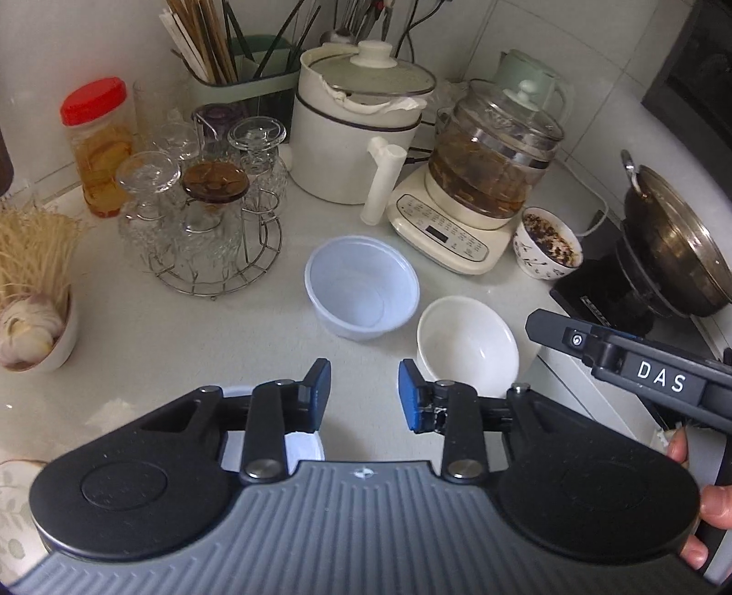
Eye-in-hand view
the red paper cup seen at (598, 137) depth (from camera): Can't see any red paper cup.
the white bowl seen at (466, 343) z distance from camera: 38.5 centimeters.
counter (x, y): (182, 330)
